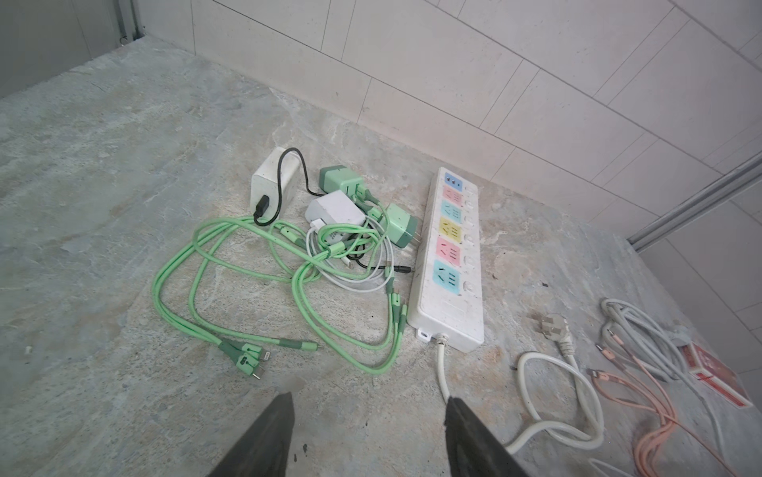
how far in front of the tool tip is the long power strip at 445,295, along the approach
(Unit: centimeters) 17.8 centimeters
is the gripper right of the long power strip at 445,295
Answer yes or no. no
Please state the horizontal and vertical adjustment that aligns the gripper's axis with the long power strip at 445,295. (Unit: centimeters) 8.7 centimeters right / 8.1 centimeters down
